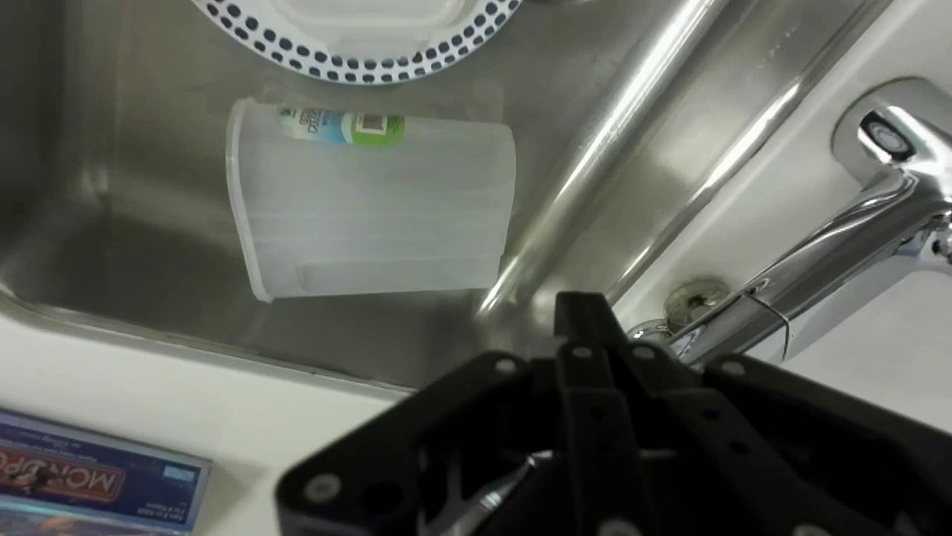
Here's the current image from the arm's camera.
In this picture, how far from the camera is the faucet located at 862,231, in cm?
That's 25.4 centimetres.
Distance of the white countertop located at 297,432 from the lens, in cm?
The depth is 50.2 centimetres.
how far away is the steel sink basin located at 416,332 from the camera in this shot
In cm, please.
Somewhere near 54.0 centimetres.
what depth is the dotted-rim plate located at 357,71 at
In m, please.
Depth: 0.408 metres.
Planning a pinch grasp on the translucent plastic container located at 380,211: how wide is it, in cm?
I'd say 20.7 centimetres.
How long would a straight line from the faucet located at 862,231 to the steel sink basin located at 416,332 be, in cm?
It comes to 38.3 centimetres.
